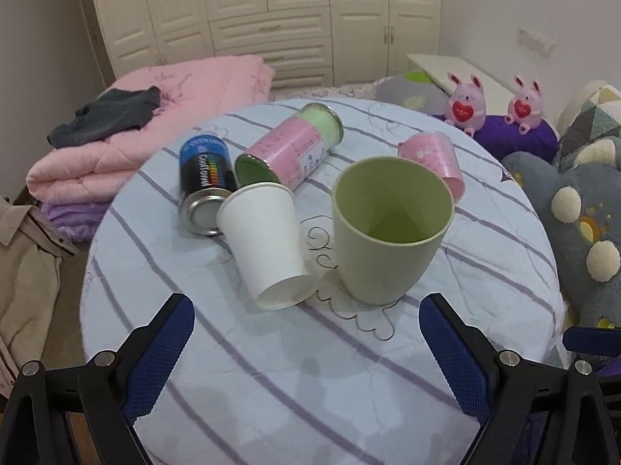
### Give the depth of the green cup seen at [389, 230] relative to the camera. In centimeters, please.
23.6 cm

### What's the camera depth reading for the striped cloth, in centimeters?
18.8 cm

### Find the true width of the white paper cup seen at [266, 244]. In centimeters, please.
5.8 cm

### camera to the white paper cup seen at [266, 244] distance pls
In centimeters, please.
21.5 cm

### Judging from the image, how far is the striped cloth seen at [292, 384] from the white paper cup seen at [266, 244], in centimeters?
10.5 cm

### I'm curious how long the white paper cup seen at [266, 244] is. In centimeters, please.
10.3 cm

